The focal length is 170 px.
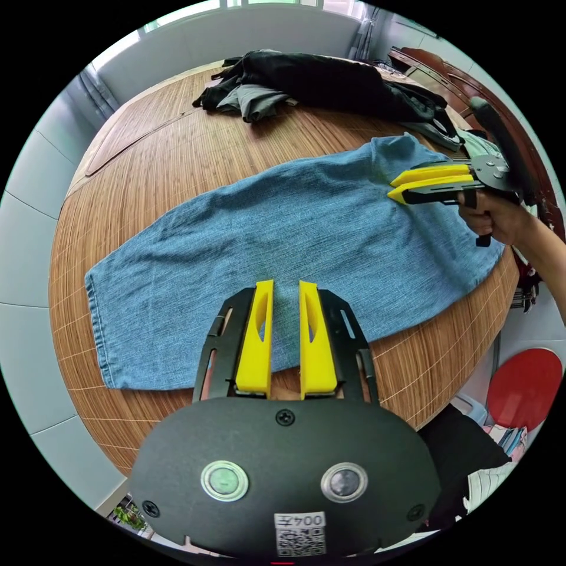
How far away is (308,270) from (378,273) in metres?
0.10

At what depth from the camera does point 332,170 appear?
0.22 m

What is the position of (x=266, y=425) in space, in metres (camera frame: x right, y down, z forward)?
(-0.006, 0.046, 0.045)

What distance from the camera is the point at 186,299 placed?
0.695 ft

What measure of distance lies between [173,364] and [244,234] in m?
0.22

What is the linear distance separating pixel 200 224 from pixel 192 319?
14.1 cm

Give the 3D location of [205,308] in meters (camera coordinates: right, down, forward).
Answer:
(-0.108, 0.026, 0.210)

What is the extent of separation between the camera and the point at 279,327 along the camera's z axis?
0.21 meters

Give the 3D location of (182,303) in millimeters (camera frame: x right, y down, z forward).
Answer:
(-146, 21, 211)

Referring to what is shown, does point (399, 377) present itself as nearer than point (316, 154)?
Yes

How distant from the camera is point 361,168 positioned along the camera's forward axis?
8.86 inches

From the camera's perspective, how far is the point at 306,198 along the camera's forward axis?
23.1 centimetres

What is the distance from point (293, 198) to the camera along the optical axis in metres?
0.23

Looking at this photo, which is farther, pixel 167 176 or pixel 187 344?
pixel 167 176

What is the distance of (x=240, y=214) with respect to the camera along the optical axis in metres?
0.23

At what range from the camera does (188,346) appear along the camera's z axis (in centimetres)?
20.1

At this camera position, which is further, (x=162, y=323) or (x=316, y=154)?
(x=316, y=154)

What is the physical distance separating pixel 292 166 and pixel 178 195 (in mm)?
206

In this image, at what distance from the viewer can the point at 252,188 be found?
0.22m

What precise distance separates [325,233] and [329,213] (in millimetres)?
34

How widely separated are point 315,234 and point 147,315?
0.933ft
